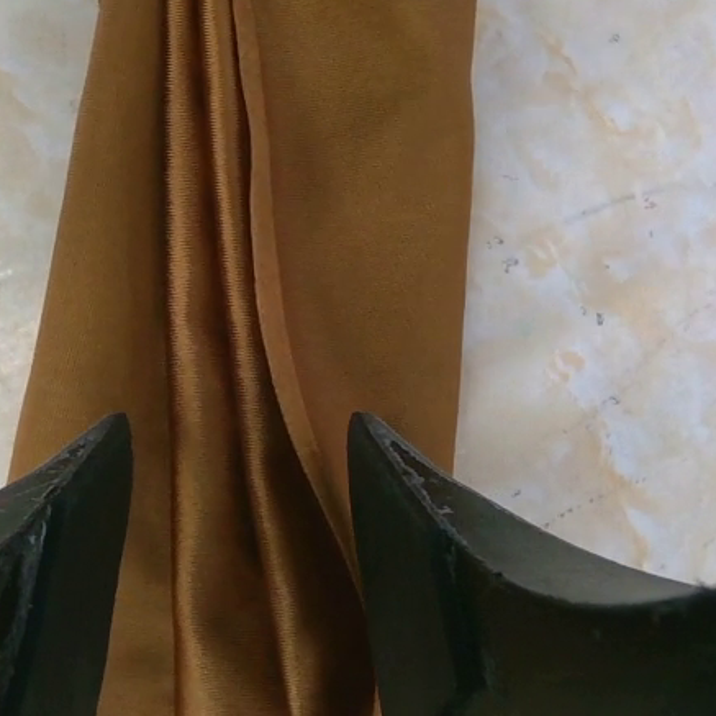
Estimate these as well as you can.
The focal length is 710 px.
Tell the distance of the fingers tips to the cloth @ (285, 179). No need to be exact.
~6 cm

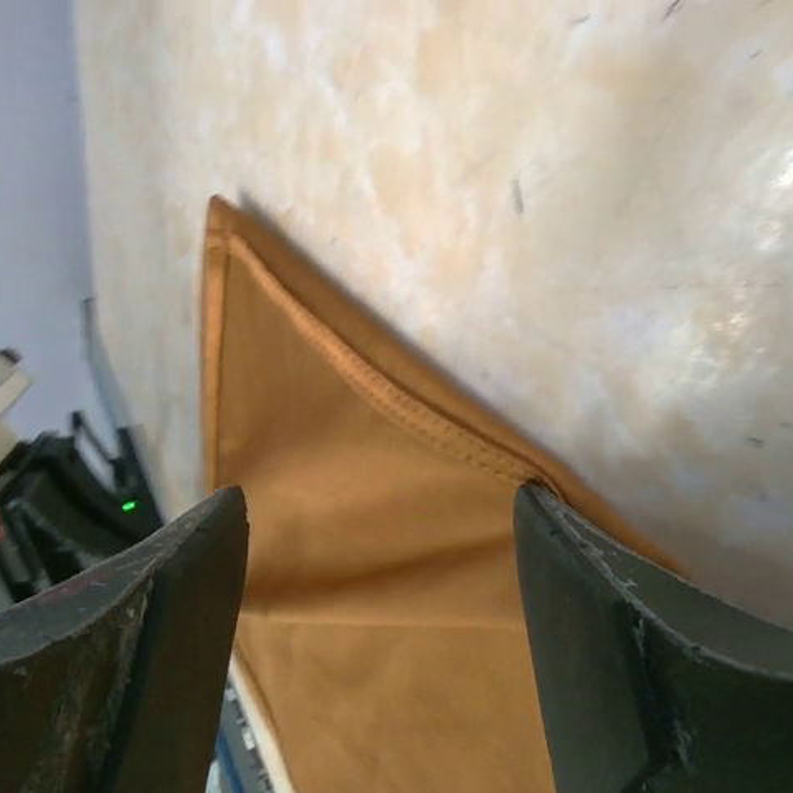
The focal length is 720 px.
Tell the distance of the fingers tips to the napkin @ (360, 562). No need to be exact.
~9 cm

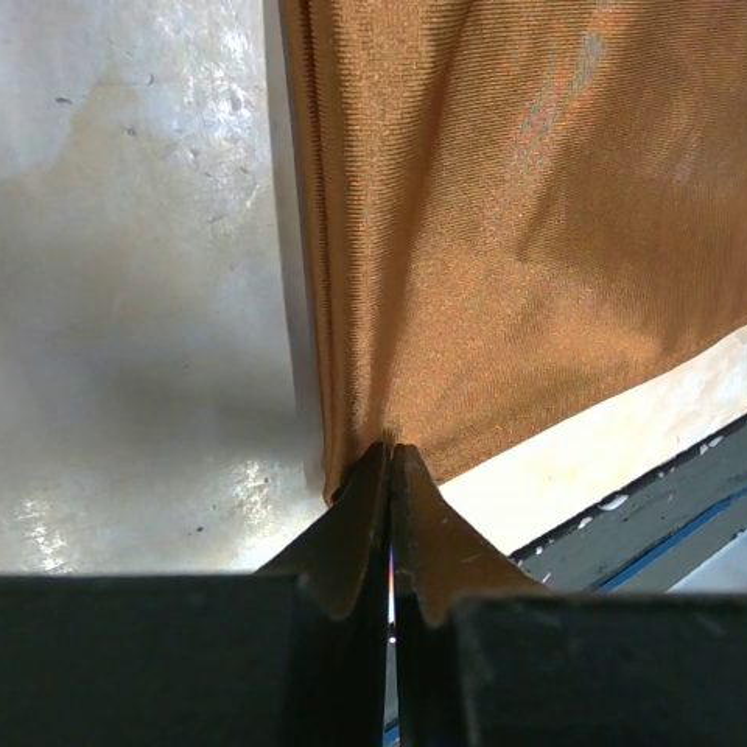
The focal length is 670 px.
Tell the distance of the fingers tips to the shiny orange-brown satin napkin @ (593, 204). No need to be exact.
~7 cm

